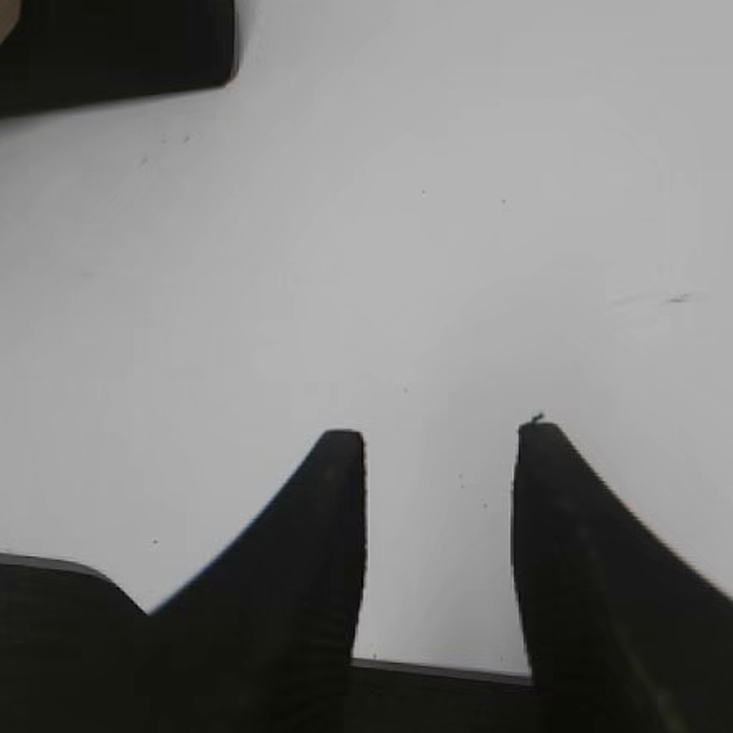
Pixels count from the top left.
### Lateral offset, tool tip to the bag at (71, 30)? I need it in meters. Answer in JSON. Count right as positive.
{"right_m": -0.189}

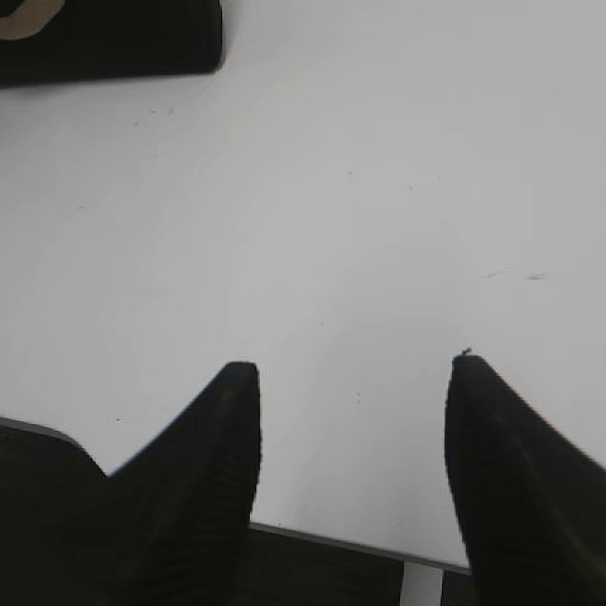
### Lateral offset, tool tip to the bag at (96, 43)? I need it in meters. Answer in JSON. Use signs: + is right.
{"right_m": -0.173}

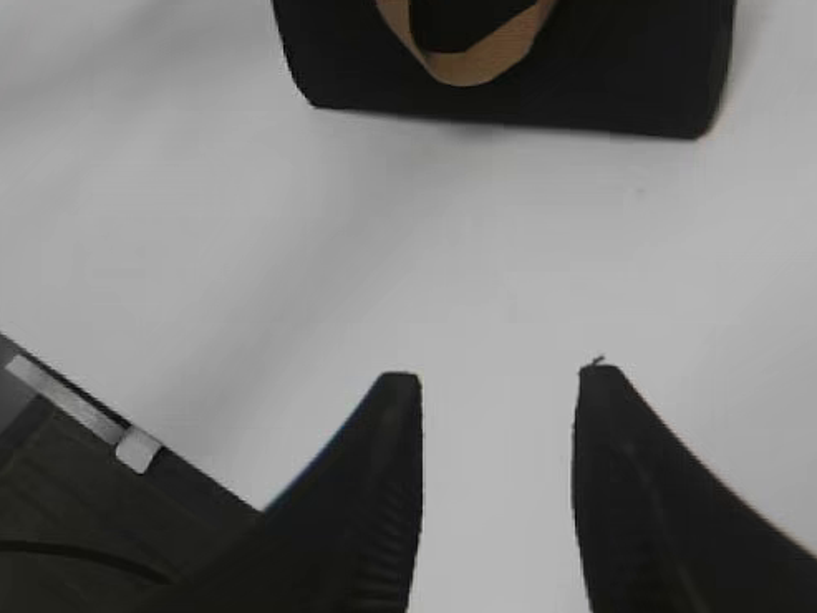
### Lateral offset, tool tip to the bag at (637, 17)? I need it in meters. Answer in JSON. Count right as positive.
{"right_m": 0.074}

